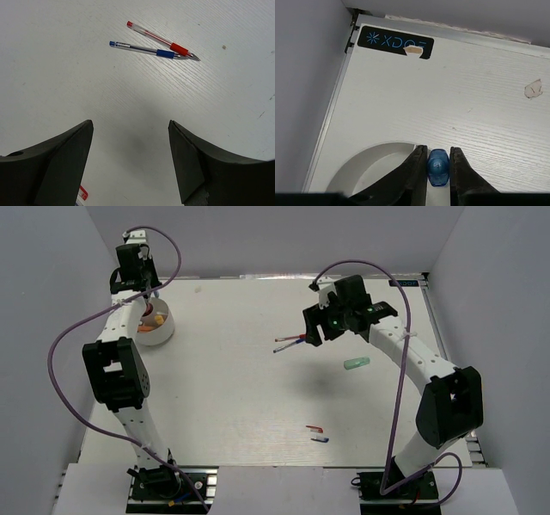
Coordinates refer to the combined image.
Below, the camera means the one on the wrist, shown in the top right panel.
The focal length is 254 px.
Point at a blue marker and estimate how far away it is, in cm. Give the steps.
Pixel: (436, 168)
Opposite edges: (438, 148), (438, 186)
Apparent size = 186 − 148 = 38 px
Real size ≈ 2.0 cm
Distance = focal length × real size / apparent size = 254 × 2.0 / 38 = 13.4 cm
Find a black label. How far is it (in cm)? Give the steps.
Pixel: (395, 41)
Opposite edges: (359, 35), (431, 49)
Apparent size = √((431 − 359)² + (49 − 35)²) = 73 px
Real size ≈ 11.1 cm
Distance = focal length × real size / apparent size = 254 × 11.1 / 73 = 38.6 cm
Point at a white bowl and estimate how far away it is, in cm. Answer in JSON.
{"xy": [373, 161], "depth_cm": 28.1}
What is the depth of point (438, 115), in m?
0.350
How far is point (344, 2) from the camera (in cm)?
39.3
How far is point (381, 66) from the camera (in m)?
0.367
